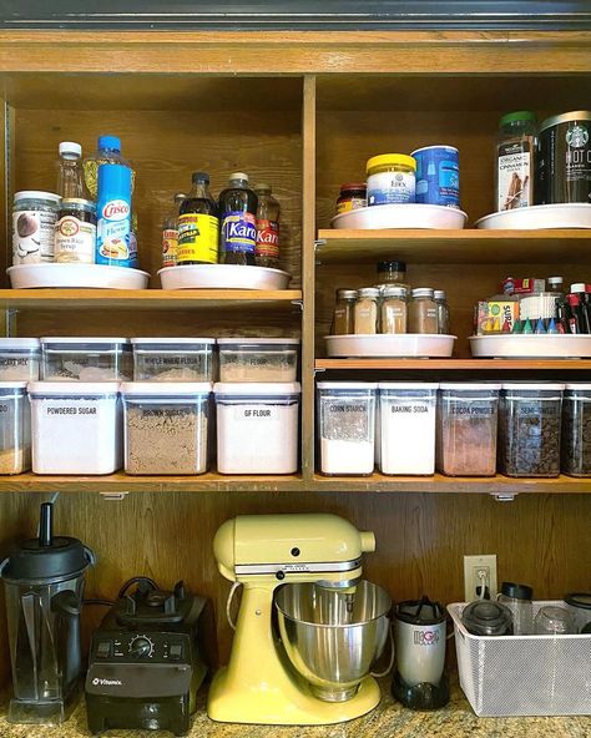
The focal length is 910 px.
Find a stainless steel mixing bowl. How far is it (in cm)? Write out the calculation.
Pixel: (333, 635)
Endpoints: (322, 587), (348, 698)
Apparent size = √((348 - 322)² + (698 - 587)²) = 114 px
Physical size ≈ 19.6 cm
Distance = focal length × physical size / apparent size = 910 × 19.6 / 114 = 156.5 cm
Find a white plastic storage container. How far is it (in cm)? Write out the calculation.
Pixel: (257, 428)
Endpoints: (256, 473), (258, 383)
Apparent size = √((258 - 256)² + (473 - 383)²) = 90 px
Physical size ≈ 15.2 cm
Distance = focal length × physical size / apparent size = 910 × 15.2 / 90 = 153.7 cm
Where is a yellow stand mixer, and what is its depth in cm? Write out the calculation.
Pixel: (304, 621)
Endpoints: (299, 723), (302, 514)
Apparent size = √((302 - 299)² + (723 - 514)²) = 209 px
Physical size ≈ 36.4 cm
Distance = focal length × physical size / apparent size = 910 × 36.4 / 209 = 158.5 cm
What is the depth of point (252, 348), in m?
1.564
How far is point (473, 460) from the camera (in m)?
1.534
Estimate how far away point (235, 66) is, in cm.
150.0
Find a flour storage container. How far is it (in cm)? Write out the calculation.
Pixel: (76, 426)
Endpoints: (51, 382), (100, 473)
Apparent size = √((100 - 51)² + (473 - 382)²) = 103 px
Physical size ≈ 17.3 cm
Distance = focal length × physical size / apparent size = 910 × 17.3 / 103 = 152.8 cm
